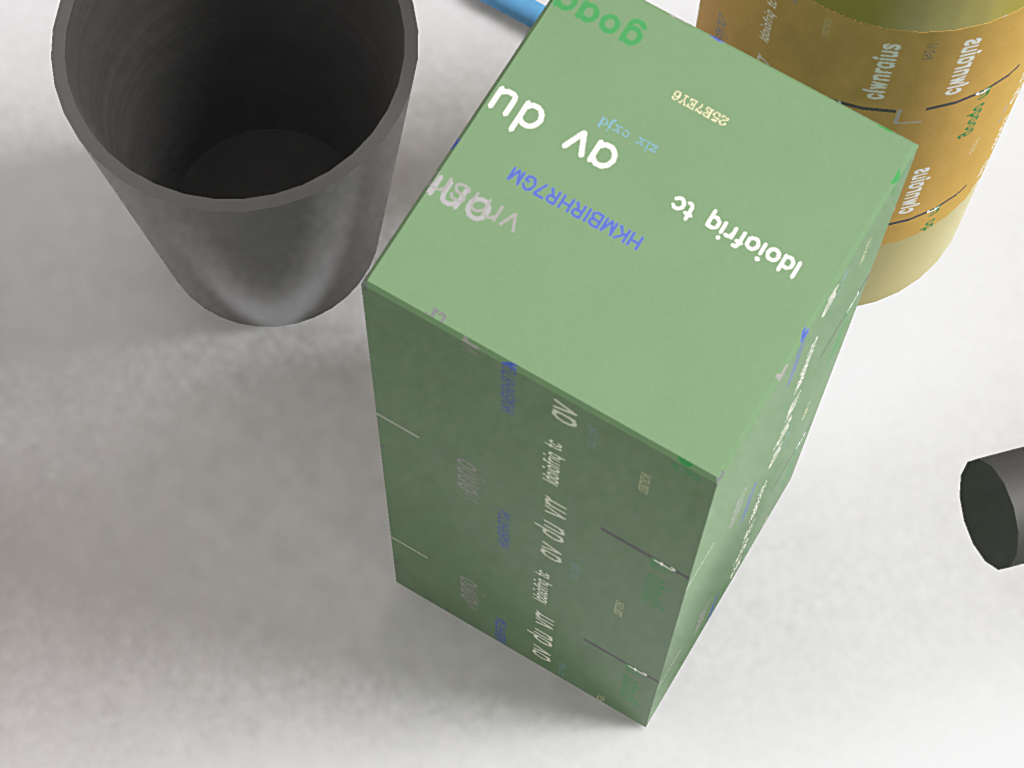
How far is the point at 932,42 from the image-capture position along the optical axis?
503mm

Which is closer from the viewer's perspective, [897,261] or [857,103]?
[857,103]

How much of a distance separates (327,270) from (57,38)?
8.9cm

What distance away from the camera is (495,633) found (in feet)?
1.980

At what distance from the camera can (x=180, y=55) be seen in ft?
1.999

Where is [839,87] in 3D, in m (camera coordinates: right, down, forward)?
(0.068, -0.062, 0.526)

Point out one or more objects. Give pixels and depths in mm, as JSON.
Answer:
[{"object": "box", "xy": [616, 336], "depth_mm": 428}]

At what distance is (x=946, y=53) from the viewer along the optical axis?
0.508 m

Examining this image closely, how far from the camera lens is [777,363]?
0.427 m

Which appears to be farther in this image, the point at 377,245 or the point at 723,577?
the point at 377,245

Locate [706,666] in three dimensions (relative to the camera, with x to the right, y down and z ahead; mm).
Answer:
(47, 68, 608)

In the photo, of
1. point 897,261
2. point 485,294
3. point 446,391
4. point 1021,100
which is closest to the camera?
point 485,294

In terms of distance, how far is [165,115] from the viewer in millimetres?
621

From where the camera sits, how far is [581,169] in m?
0.439

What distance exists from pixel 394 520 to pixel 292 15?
5.05 inches

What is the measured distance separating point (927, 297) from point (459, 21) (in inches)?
5.60

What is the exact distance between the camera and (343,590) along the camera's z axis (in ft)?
2.013

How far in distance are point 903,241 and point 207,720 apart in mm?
202
